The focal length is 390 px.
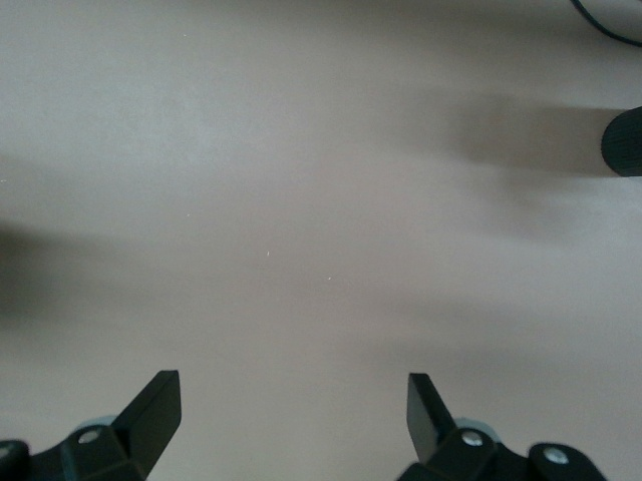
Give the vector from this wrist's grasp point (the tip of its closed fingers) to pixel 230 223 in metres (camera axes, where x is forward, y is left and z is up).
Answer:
(0.413, 0.128, 0.087)

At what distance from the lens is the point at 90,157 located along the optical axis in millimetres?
570

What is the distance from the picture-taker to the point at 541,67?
1.790 feet

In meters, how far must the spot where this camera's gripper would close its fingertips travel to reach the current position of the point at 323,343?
0.44

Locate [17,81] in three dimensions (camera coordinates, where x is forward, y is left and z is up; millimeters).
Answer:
(560, 445, 234)

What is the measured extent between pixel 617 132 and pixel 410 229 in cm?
30.4

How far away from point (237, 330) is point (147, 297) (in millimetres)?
145

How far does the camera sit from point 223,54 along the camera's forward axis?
55.2cm

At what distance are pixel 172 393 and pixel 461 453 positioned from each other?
0.10 metres

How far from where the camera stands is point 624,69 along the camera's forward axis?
1.785 ft

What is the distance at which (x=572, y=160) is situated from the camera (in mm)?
558

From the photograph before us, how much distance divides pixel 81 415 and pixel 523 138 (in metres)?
0.80

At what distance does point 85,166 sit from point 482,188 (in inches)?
23.04

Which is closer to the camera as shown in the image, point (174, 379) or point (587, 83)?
point (174, 379)

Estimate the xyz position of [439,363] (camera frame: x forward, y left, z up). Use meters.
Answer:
(0.592, -0.178, -0.186)

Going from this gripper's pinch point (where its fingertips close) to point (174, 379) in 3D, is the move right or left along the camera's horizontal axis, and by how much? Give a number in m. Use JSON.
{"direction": "left", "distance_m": 0.045}

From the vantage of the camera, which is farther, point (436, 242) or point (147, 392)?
point (436, 242)

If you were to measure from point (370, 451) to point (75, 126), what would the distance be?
2.189 feet

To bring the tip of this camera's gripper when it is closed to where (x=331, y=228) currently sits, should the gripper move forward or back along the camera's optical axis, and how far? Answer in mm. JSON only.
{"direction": "forward", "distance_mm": 411}

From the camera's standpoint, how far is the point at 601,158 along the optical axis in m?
0.56

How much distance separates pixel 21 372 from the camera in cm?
60.6

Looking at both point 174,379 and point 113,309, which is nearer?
point 174,379

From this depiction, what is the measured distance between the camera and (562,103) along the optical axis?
55.0 cm

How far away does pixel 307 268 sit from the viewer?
581 mm

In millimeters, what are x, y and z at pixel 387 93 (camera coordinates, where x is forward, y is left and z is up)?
(553, -92, 212)
